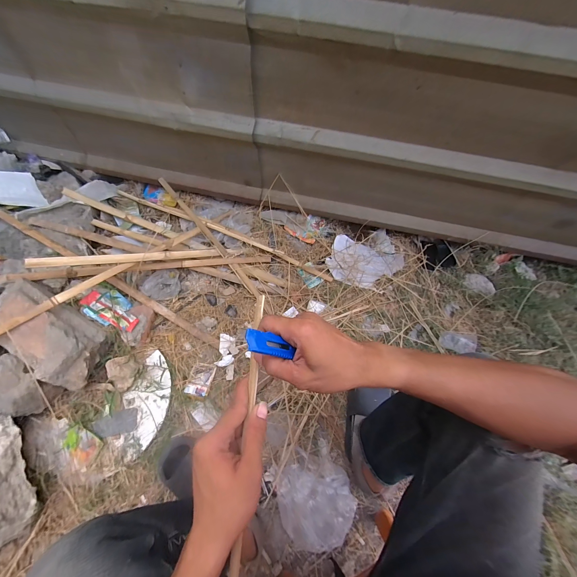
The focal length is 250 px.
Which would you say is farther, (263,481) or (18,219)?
(18,219)

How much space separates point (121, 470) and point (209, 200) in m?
0.928

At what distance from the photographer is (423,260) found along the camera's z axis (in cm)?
92.8

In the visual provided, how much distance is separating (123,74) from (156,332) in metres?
0.767

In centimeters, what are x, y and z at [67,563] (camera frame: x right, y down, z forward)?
(-21.9, 27.4, 24.8)

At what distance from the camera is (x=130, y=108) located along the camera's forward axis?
80.0cm

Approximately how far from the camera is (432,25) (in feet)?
1.621

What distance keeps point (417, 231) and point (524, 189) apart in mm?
322

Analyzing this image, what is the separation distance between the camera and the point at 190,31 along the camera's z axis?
1.925 ft

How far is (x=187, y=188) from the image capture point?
3.343 ft

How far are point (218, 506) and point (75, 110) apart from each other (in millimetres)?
1222

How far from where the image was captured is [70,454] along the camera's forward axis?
658 millimetres

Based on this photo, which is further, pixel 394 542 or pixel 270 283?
pixel 270 283

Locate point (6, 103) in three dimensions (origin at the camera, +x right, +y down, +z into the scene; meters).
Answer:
(-1.021, -0.670, 0.905)

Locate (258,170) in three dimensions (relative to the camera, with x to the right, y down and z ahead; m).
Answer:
(-0.106, -0.419, 0.886)

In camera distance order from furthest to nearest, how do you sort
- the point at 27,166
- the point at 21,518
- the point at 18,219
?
the point at 27,166, the point at 18,219, the point at 21,518

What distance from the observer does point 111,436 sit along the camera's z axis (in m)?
0.681

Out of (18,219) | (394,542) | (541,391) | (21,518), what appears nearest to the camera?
(541,391)

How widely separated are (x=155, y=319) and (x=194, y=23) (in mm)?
787

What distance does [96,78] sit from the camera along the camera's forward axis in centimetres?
74.8

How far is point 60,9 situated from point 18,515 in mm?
1171

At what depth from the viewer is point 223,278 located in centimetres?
89.0

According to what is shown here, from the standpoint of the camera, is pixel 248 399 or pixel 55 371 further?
pixel 55 371
